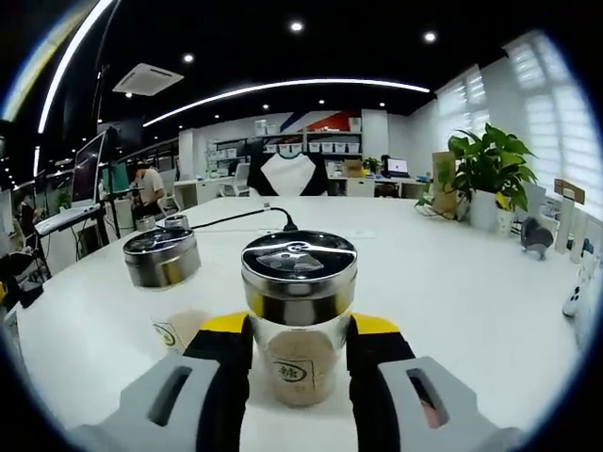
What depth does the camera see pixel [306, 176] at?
113.9 centimetres
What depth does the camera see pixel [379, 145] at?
444.5 centimetres
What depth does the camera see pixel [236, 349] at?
6.5 centimetres
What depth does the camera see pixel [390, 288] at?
24.6 centimetres
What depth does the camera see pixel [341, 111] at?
459.2 centimetres
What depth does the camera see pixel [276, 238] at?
10.3 centimetres
